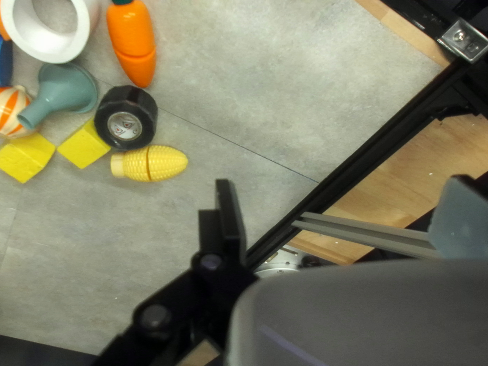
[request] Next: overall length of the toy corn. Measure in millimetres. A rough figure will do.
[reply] 78
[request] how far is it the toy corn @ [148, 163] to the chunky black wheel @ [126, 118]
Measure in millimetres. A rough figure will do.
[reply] 53
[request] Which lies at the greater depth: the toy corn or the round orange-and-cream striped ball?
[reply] toy corn
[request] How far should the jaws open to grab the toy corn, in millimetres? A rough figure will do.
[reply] 36
